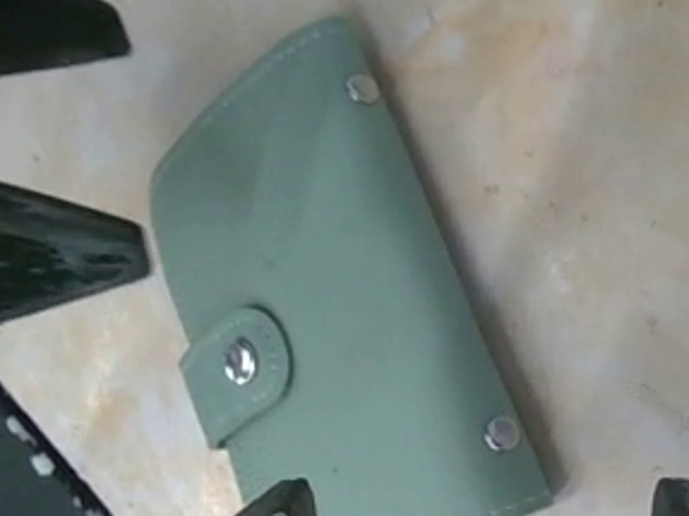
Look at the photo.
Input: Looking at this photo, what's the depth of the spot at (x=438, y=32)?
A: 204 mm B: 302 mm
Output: A
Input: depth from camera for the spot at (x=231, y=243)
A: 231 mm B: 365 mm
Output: A
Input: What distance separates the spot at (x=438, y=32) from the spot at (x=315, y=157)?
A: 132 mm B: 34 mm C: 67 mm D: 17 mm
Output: B
